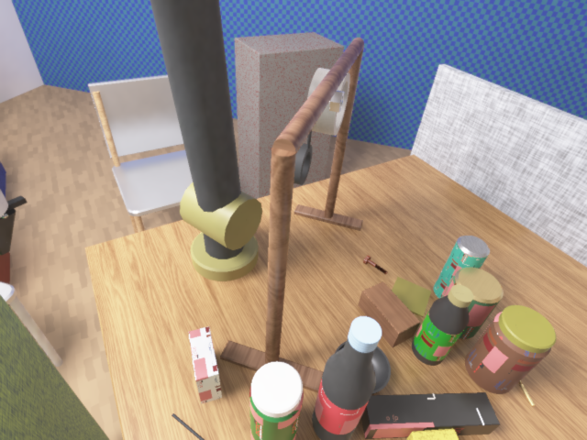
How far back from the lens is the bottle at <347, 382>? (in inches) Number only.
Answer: 14.9
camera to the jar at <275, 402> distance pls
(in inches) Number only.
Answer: 14.8
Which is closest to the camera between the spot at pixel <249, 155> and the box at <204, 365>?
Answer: box at <204, 365>
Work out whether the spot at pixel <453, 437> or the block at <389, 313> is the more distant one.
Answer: block at <389, 313>
